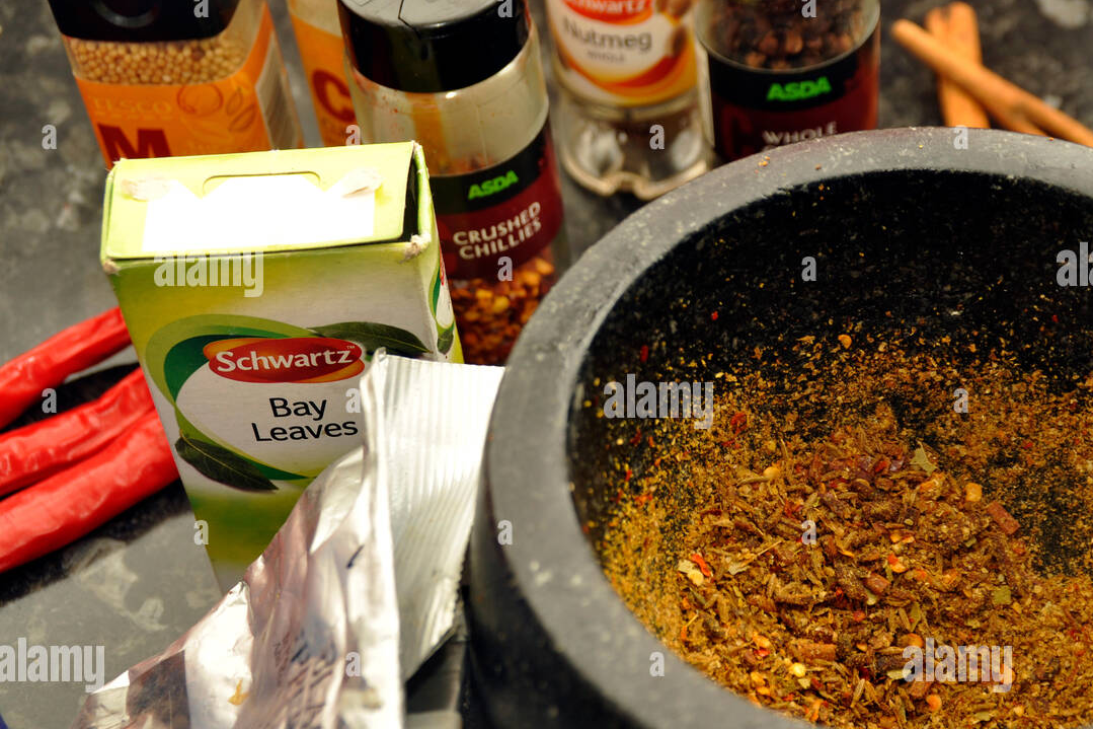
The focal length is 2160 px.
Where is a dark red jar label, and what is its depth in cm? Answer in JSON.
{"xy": [791, 101], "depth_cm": 47.1}
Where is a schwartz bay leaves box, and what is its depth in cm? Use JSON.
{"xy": [270, 312], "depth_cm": 39.7}
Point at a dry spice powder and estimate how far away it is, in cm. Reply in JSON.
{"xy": [934, 545], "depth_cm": 40.4}
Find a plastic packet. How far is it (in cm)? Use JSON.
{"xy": [297, 652], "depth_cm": 37.0}
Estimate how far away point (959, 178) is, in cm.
37.8
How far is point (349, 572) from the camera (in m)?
0.36
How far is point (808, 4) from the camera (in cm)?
46.6
